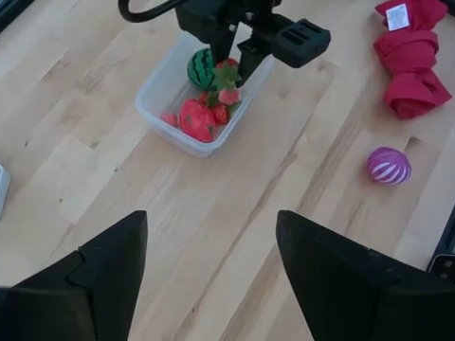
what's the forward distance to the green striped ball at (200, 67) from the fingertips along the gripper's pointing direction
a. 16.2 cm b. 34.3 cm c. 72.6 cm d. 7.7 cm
b.
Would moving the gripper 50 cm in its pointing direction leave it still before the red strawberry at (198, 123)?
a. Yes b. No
b.
